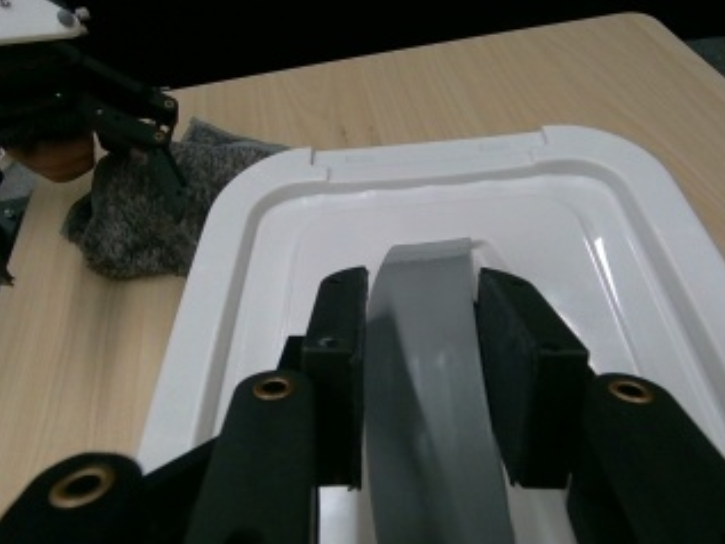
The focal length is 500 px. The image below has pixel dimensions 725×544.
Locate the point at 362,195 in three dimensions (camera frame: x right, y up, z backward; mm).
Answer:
(0, 30, -196)

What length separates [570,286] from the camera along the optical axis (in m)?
0.166

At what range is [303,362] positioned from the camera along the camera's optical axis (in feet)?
0.242

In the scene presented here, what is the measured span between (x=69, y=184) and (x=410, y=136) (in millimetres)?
286

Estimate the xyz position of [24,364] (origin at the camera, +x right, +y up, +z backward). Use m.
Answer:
(-0.211, -0.058, -0.312)

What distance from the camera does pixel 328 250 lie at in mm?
182

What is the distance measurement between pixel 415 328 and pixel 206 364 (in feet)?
0.231

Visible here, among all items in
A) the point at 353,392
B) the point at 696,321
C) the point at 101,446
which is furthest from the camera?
the point at 101,446

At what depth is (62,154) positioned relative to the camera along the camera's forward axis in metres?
0.306

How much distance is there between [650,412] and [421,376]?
0.117ft

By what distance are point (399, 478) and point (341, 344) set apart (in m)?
0.026

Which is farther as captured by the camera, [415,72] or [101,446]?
[415,72]

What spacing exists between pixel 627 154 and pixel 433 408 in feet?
0.496

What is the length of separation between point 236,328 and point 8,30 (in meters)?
0.185

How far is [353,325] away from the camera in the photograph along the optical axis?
81 millimetres

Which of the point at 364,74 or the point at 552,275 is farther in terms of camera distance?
the point at 364,74

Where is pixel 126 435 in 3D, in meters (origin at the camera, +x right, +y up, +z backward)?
(-0.131, -0.091, -0.278)

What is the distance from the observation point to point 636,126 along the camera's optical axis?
398 millimetres

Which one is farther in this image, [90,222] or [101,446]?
[90,222]

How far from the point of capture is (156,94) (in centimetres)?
30.2

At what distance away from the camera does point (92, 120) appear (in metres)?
0.284

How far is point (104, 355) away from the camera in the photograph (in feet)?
1.020

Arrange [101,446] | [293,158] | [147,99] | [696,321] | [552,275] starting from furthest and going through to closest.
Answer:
1. [147,99]
2. [101,446]
3. [293,158]
4. [552,275]
5. [696,321]
